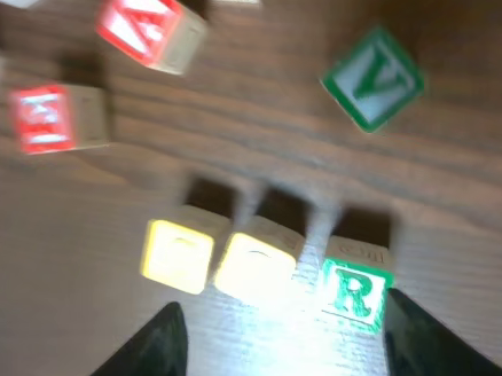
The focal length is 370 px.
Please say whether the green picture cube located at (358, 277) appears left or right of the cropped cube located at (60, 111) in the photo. right
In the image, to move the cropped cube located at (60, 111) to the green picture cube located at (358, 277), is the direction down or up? down
